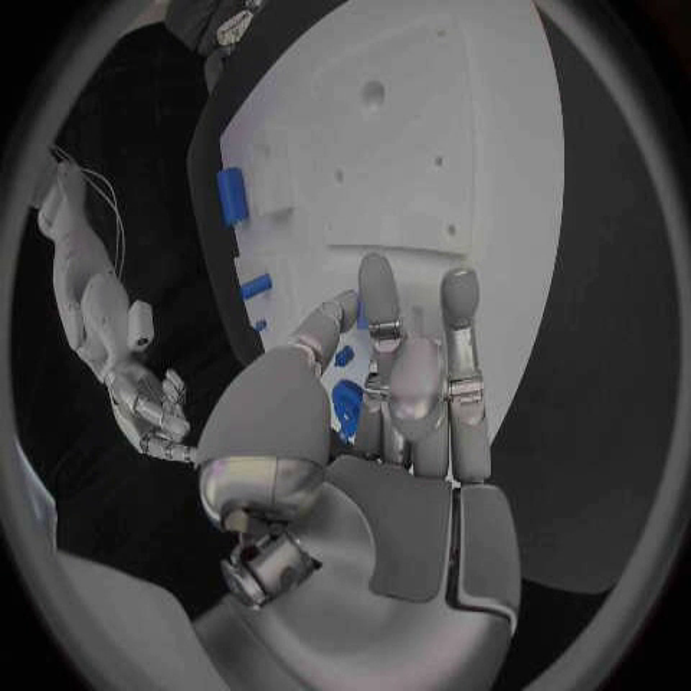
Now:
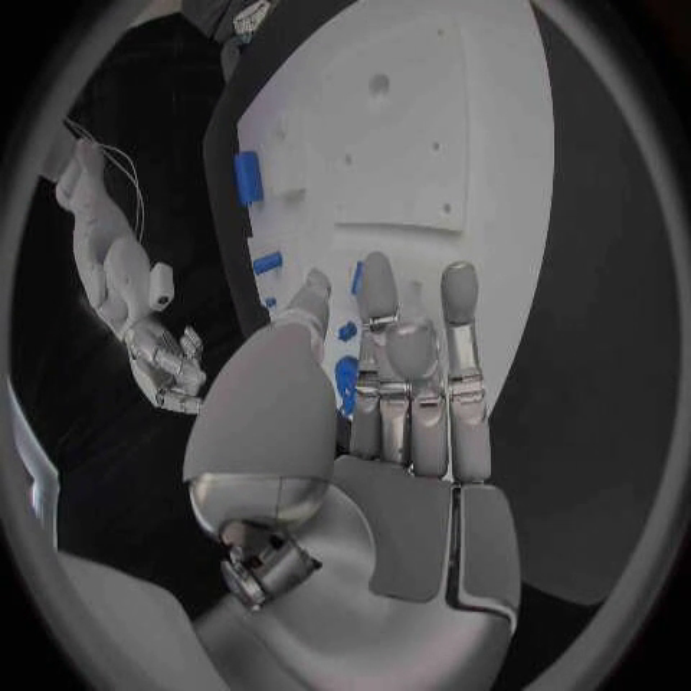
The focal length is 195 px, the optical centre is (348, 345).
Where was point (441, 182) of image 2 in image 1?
[445, 200]
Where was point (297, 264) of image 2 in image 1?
[288, 286]
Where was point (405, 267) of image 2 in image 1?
[405, 290]
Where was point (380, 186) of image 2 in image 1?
[377, 204]
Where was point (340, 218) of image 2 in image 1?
[333, 238]
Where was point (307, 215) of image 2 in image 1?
[297, 235]
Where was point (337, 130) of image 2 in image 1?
[328, 143]
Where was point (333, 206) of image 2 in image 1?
[325, 226]
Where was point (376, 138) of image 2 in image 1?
[372, 152]
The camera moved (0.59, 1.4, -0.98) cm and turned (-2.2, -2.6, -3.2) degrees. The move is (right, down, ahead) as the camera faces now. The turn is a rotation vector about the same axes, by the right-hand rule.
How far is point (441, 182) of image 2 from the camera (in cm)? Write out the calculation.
Same point in image 1: (445, 200)
Lens distortion: too large to triangulate
Estimated depth ≈ 9.6 cm
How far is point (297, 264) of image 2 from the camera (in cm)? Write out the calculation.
Same point in image 1: (288, 286)
Lens distortion: too large to triangulate
Estimated depth ≈ 24.0 cm
